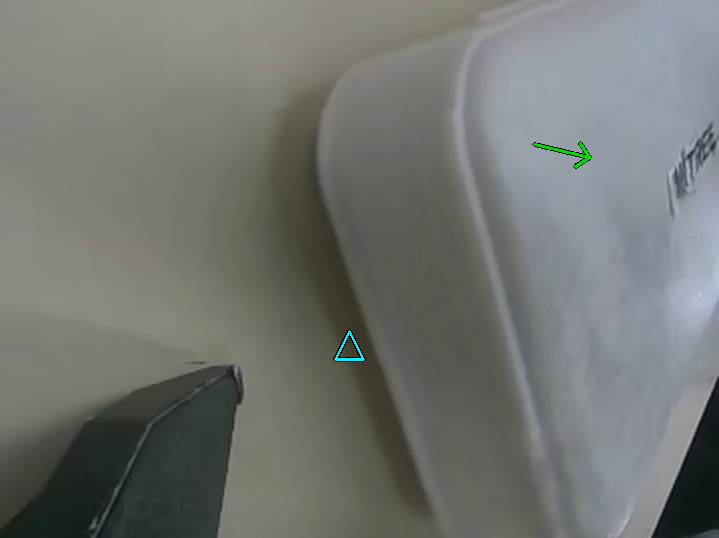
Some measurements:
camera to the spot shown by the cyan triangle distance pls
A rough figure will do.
5 inches
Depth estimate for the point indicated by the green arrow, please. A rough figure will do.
5 inches
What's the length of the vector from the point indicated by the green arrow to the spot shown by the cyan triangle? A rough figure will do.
2 inches
